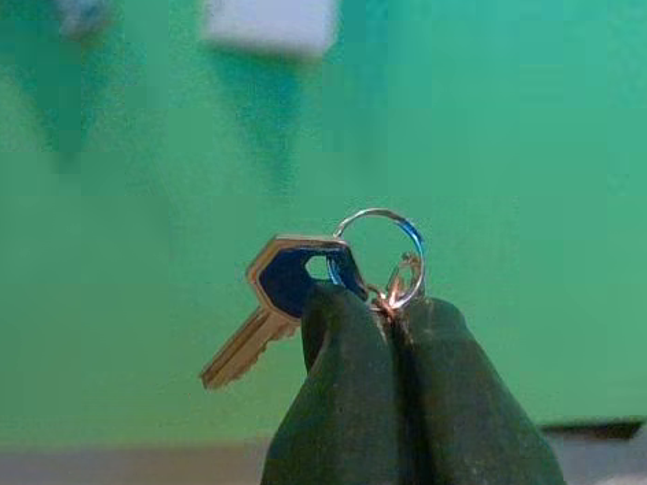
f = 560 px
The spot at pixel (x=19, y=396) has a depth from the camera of 27.6 cm.
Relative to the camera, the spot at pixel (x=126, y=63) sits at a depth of 21.8 cm.
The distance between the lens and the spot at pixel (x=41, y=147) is 22.9 cm.
